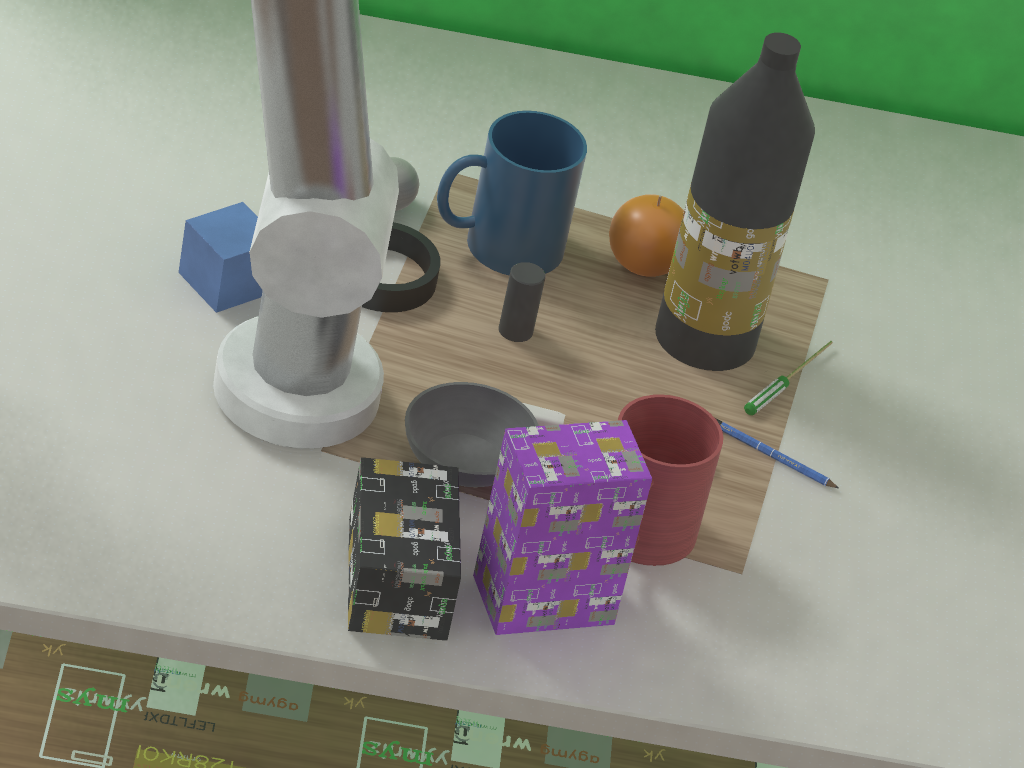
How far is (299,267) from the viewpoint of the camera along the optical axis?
2845 mm

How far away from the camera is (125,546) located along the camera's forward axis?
2.84 meters

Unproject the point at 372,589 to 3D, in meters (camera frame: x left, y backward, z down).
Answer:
(0.105, -2.781, 0.155)

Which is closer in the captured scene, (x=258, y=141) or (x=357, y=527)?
(x=357, y=527)

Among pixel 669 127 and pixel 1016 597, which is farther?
pixel 669 127

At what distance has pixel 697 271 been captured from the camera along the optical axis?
305.6 centimetres

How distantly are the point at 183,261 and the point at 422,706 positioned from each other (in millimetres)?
901

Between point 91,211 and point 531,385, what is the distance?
41.0 centimetres

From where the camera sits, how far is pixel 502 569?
9.206 ft

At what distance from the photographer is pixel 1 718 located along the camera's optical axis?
12.265 ft

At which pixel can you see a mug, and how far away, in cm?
(674, 471), 285.5 cm

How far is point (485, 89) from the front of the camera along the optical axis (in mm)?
3365

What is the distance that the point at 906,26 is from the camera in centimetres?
339.3

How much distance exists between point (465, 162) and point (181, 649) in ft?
1.81

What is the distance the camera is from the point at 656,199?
10.408 ft

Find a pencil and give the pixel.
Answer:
(776, 455)

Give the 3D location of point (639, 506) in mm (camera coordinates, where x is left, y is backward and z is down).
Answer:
(-96, -2779, 92)

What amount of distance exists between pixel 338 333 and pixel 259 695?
98.3cm
